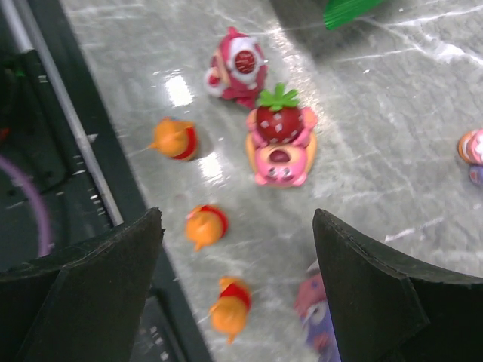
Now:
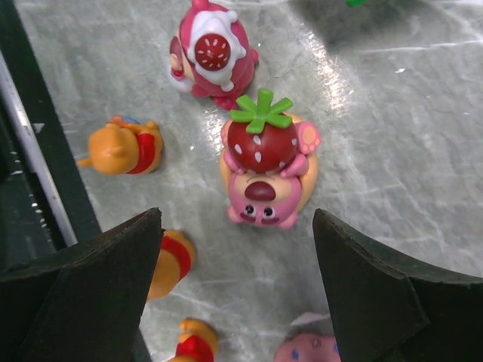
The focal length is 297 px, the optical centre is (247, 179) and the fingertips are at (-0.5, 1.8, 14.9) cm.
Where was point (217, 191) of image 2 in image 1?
[243, 169]
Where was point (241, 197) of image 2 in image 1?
[265, 163]
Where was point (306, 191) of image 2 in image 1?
[310, 159]
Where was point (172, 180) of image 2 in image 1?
[206, 165]
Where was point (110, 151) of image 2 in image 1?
[172, 136]
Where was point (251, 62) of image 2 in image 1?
[263, 73]
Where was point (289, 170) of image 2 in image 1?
[299, 139]
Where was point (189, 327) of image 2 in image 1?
[228, 280]
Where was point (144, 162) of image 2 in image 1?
[189, 149]
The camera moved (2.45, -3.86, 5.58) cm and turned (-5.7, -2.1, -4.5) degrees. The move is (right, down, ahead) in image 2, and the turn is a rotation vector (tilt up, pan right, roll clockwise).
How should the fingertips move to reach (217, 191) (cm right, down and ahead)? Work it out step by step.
In image 1: (243, 169)
Lens distortion: small
Without the rotation = (243, 169) rotated by (5.7, 2.1, 4.5) degrees = (256, 139)
Disparity in y = 139 - 191 = -52 px
Pixels from centre = 139 - 179 = -40 px
Depth = (focal length * move down - pixels from centre * move ahead) / disparity = (297 * (-3.86) - (-40) * 5.58) / (-52) = (-1146.42 - (-223.2)) / (-52) = -923.22 / (-52) = 17.8 cm
Right of the camera = (x - centre x) * depth / focal length = (217 - 247) * 17.8 / 297 = -1.8 cm
Down from the camera = (y - centre y) * depth / focal length = (191 - 179) * 17.8 / 297 = 0.7 cm
Offset = (right, down, depth) - fingertips = (-1.8, 0.7, 17.8) - (-0.5, 1.8, 14.9) = (-1.3, -1.1, 2.9) cm
If I closed now, would that point be between the fingertips? no
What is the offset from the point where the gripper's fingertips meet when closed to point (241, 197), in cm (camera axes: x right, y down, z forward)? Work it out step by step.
In image 1: (265, 163)
Lens distortion: small
Without the rotation = (265, 163) rotated by (5.7, 2.1, 4.5) degrees = (279, 135)
Disparity in y = 135 - 197 = -62 px
Pixels from centre = 135 - 179 = -44 px
Depth = (focal length * move down - pixels from centre * move ahead) / disparity = (297 * (-3.86) - (-44) * 5.58) / (-62) = (-1146.42 - (-245.52)) / (-62) = -900.9 / (-62) = 14.5 cm
Right of the camera = (x - centre x) * depth / focal length = (241 - 247) * 14.5 / 297 = -0.3 cm
Down from the camera = (y - centre y) * depth / focal length = (197 - 179) * 14.5 / 297 = 0.9 cm
Offset = (right, down, depth) - fingertips = (-0.3, 0.9, 14.5) - (-0.5, 1.8, 14.9) = (0.2, -0.9, -0.4) cm
If I closed now, would that point be between the fingertips? maybe
